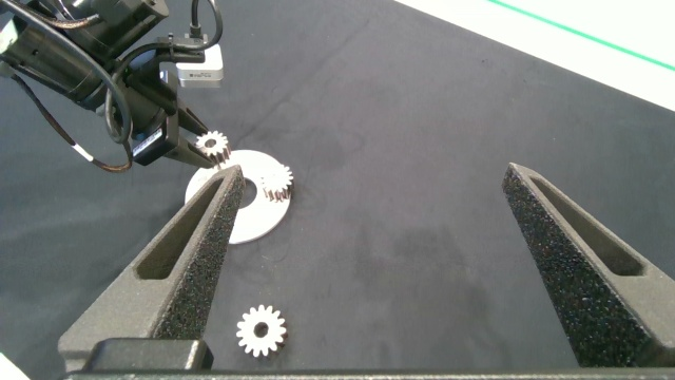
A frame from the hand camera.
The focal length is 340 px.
I'm curious how wide the small silver short-toothed smaller gear at (261, 333) is. I need it in centimeters. About 5 cm, judging by the image.
